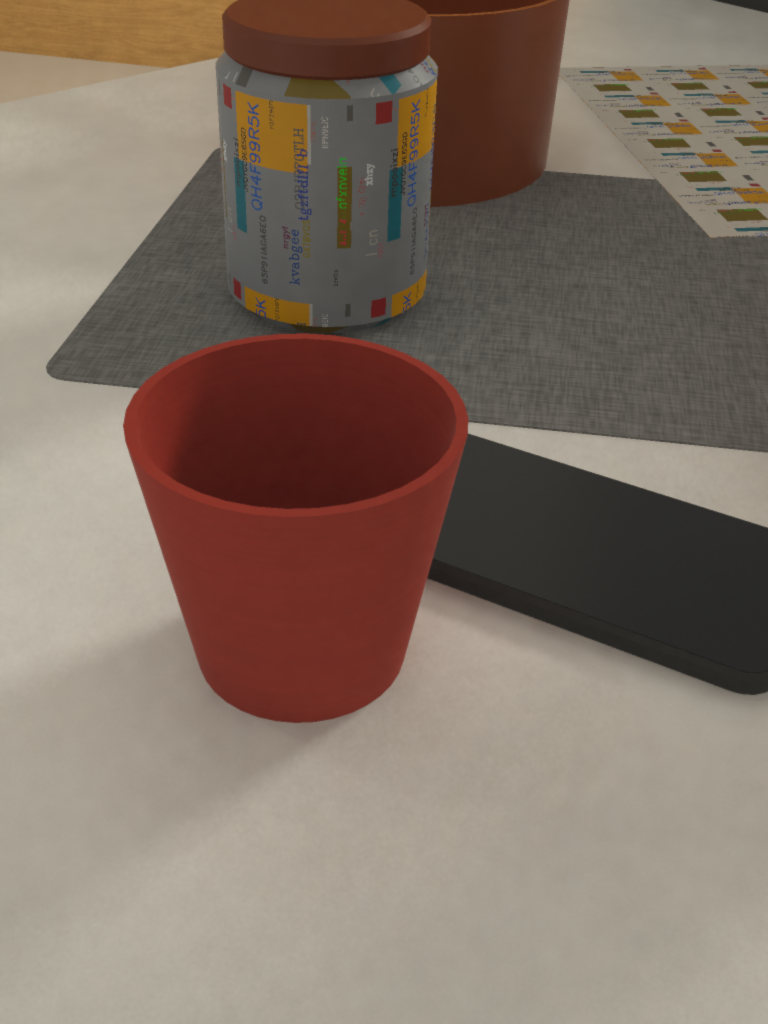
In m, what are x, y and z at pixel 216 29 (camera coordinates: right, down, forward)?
(-0.501, -1.443, 3.452)

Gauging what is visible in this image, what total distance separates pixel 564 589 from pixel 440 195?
1.040 feet

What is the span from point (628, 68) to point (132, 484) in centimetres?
58.3

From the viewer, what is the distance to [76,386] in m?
0.449

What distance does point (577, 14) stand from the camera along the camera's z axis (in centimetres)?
94.7

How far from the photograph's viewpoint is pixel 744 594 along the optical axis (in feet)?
1.138

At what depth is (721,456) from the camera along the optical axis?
0.422 meters

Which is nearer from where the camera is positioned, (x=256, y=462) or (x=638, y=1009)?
(x=638, y=1009)

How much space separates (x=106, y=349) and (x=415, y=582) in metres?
0.231

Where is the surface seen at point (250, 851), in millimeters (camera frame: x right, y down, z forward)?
(-32, 82, 277)

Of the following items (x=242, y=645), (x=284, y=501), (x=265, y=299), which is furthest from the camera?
(x=265, y=299)

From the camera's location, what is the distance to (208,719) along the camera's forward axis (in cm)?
31.1

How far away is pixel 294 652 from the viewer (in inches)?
11.37

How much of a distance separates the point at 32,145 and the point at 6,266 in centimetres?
16.4

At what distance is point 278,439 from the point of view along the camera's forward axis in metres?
0.333

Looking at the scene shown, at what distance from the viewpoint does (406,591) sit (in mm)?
292

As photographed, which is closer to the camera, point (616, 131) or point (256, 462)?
point (256, 462)
